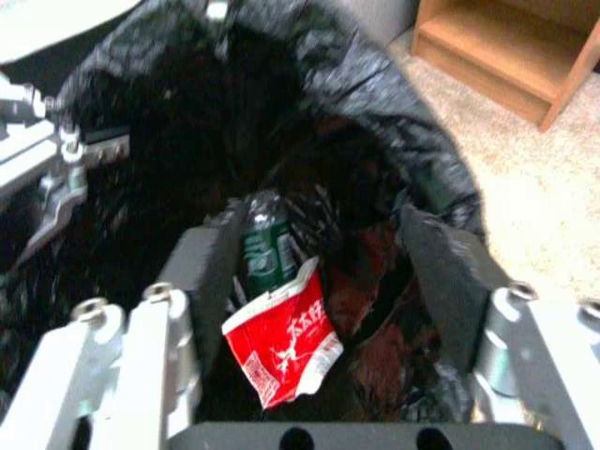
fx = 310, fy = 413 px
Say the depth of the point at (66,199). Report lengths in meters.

0.159 meters

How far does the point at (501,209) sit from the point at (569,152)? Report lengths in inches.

9.7 inches

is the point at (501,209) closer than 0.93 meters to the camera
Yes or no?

yes

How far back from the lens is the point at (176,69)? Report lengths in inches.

7.3 inches

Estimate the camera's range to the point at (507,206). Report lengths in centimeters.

62.5 centimeters

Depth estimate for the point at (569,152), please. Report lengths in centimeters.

70.0 centimeters

